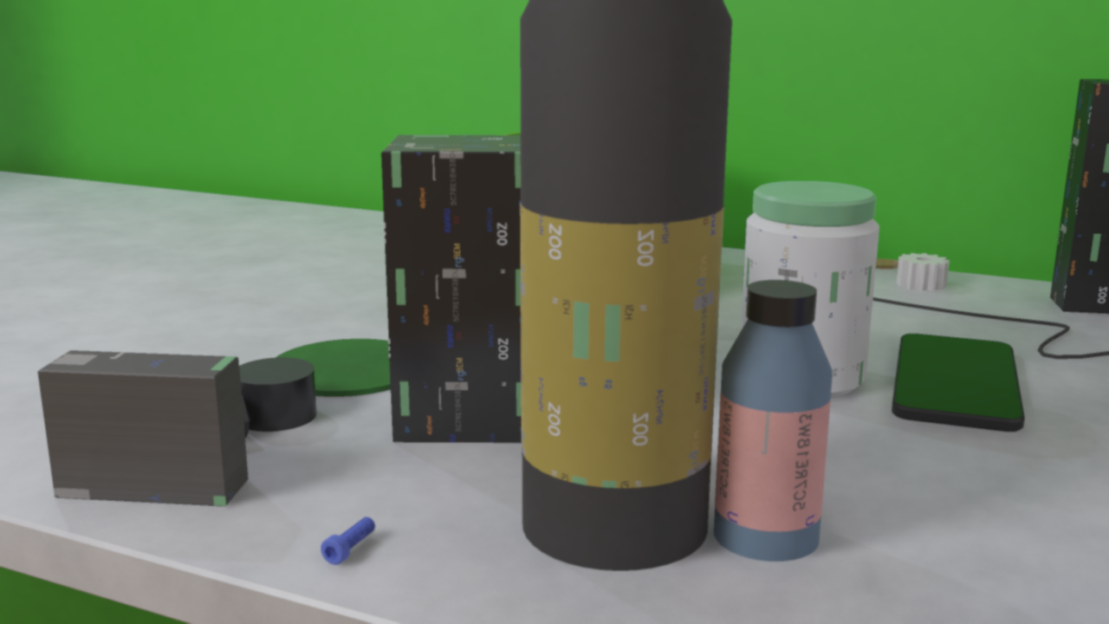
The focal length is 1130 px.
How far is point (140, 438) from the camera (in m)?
0.545
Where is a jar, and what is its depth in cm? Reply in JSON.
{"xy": [823, 256], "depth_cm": 66.3}
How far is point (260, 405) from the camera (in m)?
0.637
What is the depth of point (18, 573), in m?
1.714
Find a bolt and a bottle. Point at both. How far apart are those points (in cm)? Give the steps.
Bolt: pixel (346, 541), depth ≈ 49.8 cm
Bottle: pixel (773, 427), depth ≈ 48.5 cm
Offset in the image plane ≈ 19.3 cm
Depth offset = 49.8 - 48.5 = 1.3 cm
Distance = √(offset in the image plane² + depth offset²) = √(19.3² + 1.3²) = 19.3 cm
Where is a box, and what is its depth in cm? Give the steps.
Pixel: (453, 287)
Opposite edges: (450, 135), (452, 442)
Size in the image = √((452 - 450)² + (442 - 135)²) = 307 px
Real size ≈ 16.8 cm
Depth = focal length · real size / size in the image = 1130 · 16.8 / 307 = 61.8 cm
